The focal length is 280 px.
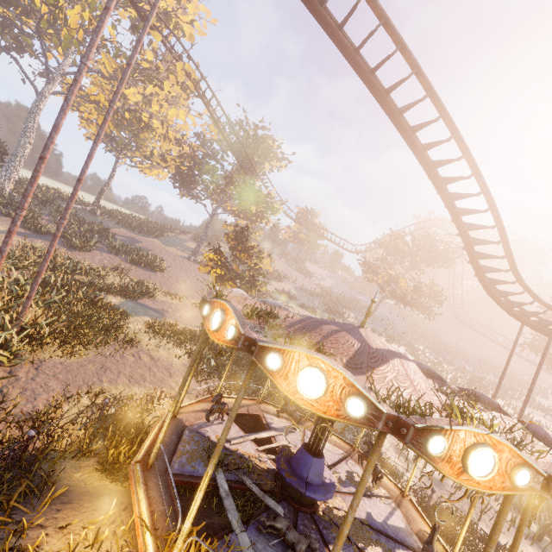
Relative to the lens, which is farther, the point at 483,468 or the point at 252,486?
the point at 252,486

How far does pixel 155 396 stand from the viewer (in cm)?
934

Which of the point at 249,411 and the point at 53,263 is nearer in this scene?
the point at 249,411

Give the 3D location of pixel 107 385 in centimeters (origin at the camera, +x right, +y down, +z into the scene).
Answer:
(-545, 352, 891)

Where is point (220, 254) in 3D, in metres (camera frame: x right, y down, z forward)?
(-3.97, -1.51, 19.72)

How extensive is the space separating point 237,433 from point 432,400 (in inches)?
218

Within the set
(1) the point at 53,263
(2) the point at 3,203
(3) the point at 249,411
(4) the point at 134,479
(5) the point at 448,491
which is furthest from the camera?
(2) the point at 3,203

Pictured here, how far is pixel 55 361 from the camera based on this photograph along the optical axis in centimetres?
871

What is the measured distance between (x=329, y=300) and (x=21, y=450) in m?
42.4

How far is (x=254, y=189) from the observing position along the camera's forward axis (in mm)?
33719

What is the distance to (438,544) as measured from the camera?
270 inches

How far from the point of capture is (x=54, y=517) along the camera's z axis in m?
4.54

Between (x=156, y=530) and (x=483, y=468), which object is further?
(x=156, y=530)

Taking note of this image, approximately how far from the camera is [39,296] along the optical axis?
989 cm

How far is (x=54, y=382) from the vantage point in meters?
8.04

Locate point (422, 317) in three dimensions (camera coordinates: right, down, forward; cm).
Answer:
(3867, 1106, 7300)

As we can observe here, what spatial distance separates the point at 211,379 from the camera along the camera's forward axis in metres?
12.5

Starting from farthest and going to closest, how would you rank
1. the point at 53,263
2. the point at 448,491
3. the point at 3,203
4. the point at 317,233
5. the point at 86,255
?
1. the point at 317,233
2. the point at 3,203
3. the point at 86,255
4. the point at 53,263
5. the point at 448,491

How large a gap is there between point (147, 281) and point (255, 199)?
20.4 meters

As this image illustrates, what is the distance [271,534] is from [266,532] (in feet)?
0.36

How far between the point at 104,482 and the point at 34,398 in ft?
11.0

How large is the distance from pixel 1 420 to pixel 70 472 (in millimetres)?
2136

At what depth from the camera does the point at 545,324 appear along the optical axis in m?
14.0
